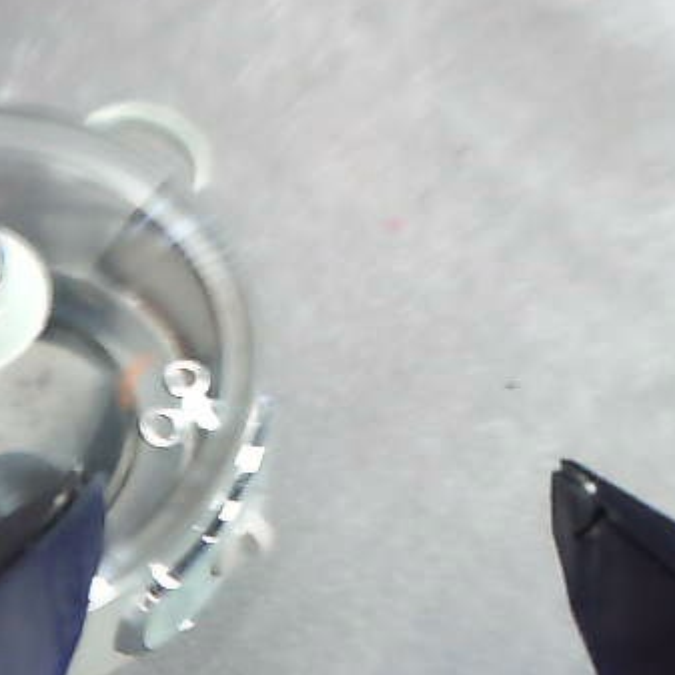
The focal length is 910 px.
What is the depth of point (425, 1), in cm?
73.5
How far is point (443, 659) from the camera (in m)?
0.471
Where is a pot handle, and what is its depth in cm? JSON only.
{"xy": [163, 121], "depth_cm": 46.1}
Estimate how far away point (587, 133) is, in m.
0.691
